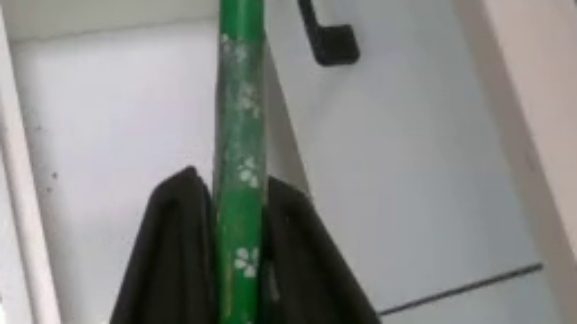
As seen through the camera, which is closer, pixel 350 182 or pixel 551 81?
pixel 551 81

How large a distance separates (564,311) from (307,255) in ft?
0.60

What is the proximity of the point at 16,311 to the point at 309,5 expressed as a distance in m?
0.25

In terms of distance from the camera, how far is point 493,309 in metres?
0.33

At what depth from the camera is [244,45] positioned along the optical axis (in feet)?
0.39

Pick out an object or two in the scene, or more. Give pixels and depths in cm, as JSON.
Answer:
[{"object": "open drawer", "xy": [115, 148], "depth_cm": 64.0}]

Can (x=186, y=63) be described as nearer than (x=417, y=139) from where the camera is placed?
No

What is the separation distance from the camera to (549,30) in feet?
0.94

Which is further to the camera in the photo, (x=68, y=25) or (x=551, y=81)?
(x=68, y=25)

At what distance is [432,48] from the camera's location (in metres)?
0.34

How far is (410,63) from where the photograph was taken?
360mm

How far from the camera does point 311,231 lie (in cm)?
11.3

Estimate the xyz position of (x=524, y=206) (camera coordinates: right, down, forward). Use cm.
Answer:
(8.3, 1.7, 27.9)

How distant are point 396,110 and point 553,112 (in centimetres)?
10.8

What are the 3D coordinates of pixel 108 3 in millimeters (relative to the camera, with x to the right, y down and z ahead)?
(-159, -138, 630)

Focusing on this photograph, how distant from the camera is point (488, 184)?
316 mm

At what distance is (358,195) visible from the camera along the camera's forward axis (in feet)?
1.41

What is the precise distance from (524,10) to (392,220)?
145 mm
